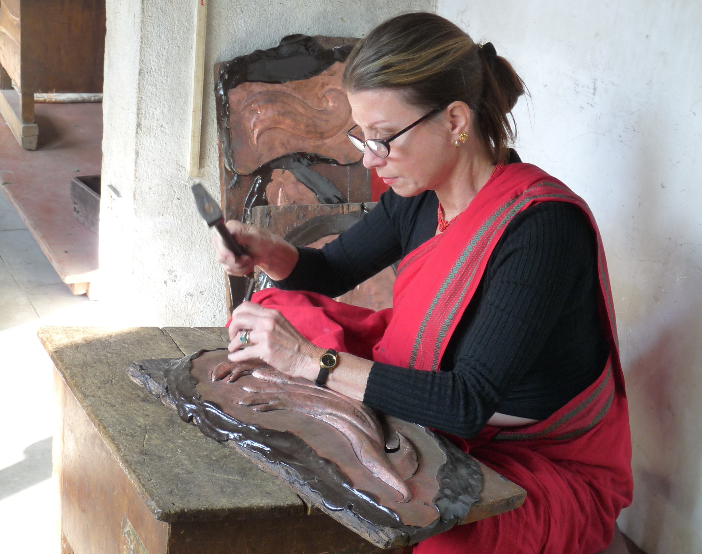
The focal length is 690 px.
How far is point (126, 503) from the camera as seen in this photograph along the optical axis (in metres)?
1.25

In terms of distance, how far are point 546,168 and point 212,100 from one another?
4.35 ft

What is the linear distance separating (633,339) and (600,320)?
2.34 feet

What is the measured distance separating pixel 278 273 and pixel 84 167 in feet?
11.5

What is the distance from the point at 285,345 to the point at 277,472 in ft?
0.92

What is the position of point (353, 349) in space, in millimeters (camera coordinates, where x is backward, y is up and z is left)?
(-1651, -174, -6)

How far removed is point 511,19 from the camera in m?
2.70

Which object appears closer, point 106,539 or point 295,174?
point 106,539

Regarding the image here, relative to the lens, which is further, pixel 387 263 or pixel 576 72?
pixel 576 72

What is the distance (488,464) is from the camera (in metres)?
1.36

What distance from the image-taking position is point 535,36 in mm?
2555

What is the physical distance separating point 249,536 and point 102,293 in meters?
2.07

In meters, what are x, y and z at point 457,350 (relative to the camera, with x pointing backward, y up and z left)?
(-1.47, -0.16, -0.23)

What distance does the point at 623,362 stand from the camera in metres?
2.20

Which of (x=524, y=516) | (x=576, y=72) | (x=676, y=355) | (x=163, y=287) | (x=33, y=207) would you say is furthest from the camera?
(x=33, y=207)

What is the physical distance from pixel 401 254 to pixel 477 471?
833 millimetres

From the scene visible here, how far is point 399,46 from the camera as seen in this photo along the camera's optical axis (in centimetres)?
142

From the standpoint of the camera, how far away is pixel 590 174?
232 cm

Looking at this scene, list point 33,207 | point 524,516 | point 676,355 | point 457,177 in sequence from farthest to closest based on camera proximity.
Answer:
point 33,207
point 676,355
point 457,177
point 524,516

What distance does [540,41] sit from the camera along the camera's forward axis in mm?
2529

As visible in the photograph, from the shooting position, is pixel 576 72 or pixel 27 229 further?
pixel 27 229

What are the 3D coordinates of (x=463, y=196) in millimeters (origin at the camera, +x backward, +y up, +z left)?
(-1583, 186, -259)

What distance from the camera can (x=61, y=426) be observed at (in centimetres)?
165
